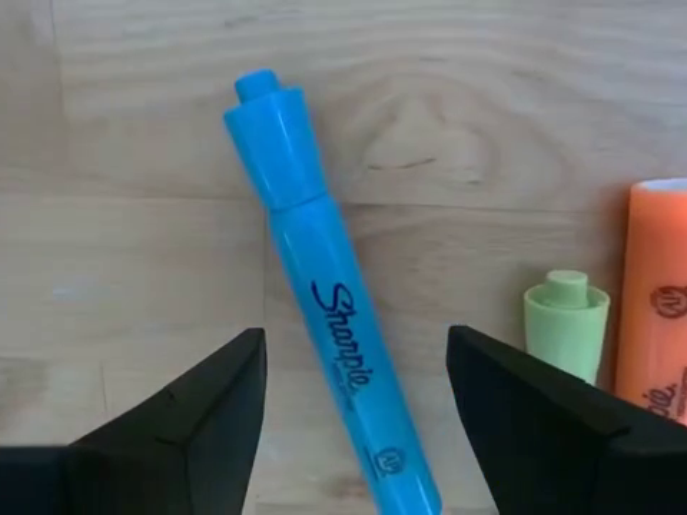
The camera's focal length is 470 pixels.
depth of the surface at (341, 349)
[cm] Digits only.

10

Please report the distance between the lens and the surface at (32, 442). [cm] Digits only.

13

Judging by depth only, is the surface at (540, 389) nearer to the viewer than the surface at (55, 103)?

yes

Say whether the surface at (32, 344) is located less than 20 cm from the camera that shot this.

yes

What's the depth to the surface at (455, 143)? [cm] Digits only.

11

